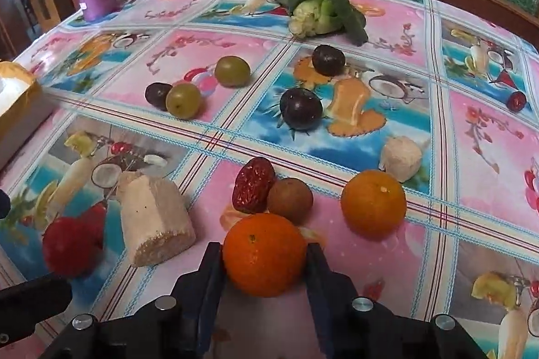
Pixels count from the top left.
### In this photo, which way must the red date travel vertically to reach the orange located at (264, 254): up or down?
down

### Is the orange located at (264, 254) less than 5 centimeters wide from edge to edge? Return a boolean.
True

### The orange located at (264, 254) stays where it is. Does the brown longan need to move up or down in the image to get there?
down

